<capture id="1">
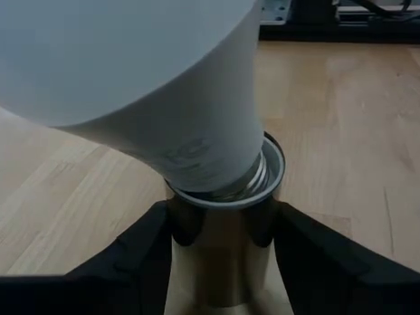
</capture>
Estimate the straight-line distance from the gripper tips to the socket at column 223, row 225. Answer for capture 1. Estimated at 25 mm.
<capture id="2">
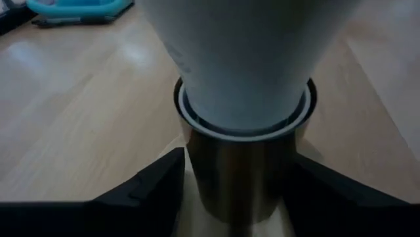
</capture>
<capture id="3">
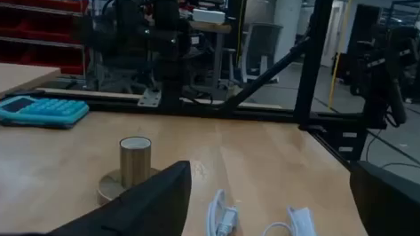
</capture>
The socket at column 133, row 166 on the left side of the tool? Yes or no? yes
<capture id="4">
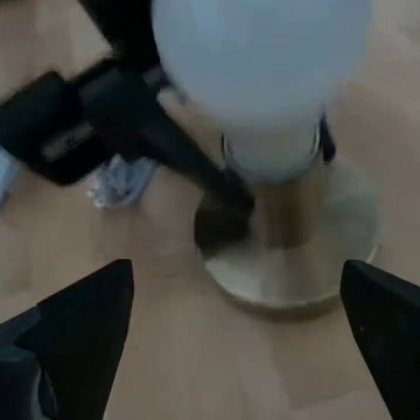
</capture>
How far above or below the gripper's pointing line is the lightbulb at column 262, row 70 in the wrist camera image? Offset is 56 mm up.
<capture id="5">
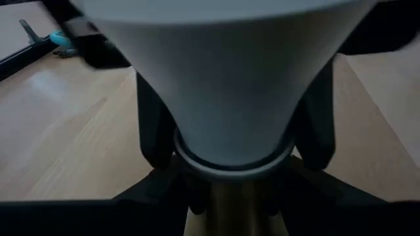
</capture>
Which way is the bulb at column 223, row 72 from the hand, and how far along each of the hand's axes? The fingertips need to go 7 mm left, 49 mm up and 51 mm back.
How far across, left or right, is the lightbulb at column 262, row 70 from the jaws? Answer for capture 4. Roughly 6 mm right for the lightbulb at column 262, row 70.
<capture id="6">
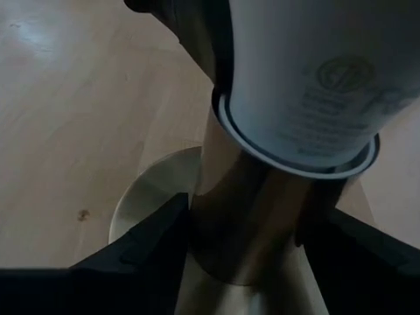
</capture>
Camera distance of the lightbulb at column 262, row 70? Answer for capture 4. That's 105 mm.
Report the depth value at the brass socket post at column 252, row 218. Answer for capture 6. Roughly 78 mm from the viewpoint.
